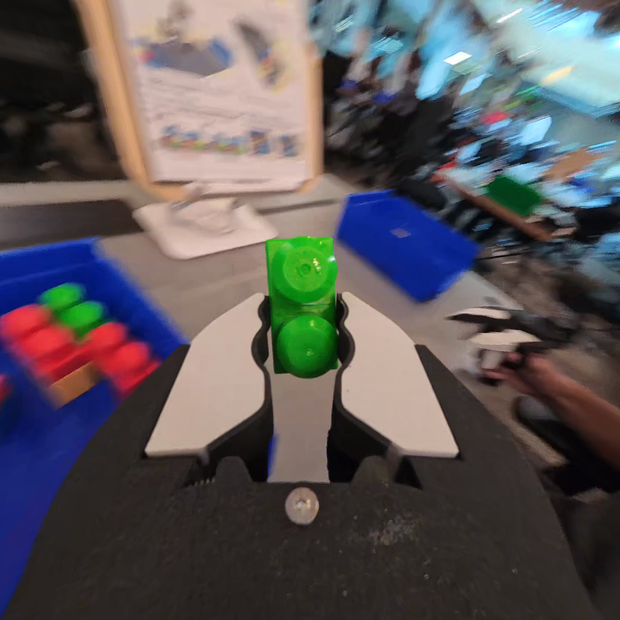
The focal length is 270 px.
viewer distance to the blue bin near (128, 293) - 0.264 m
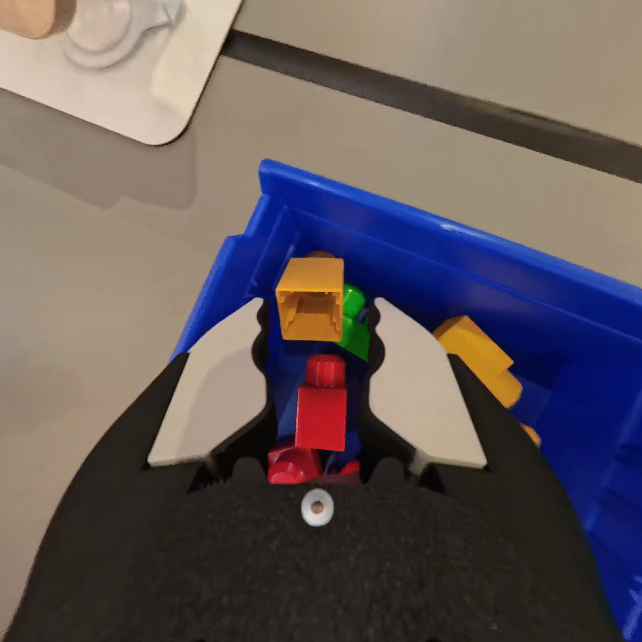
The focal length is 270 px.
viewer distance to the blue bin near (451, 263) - 0.118 m
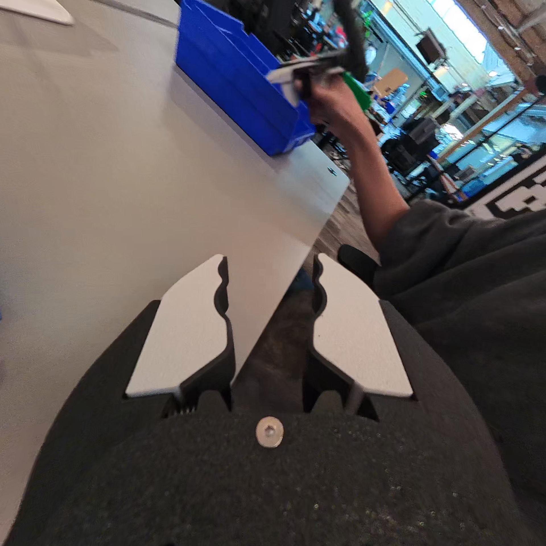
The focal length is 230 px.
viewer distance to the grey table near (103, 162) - 0.247 m
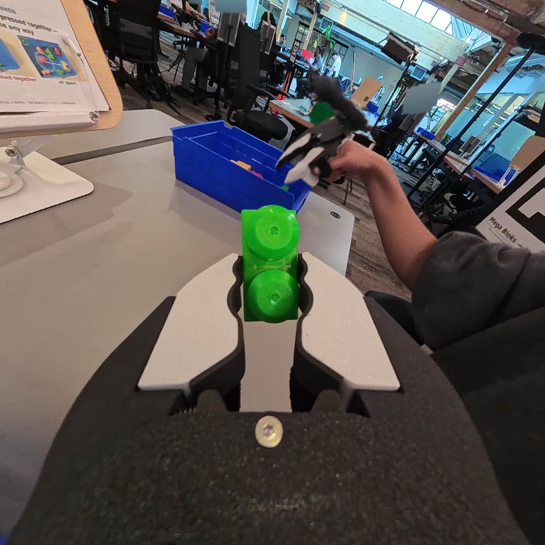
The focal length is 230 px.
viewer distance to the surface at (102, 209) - 0.383 m
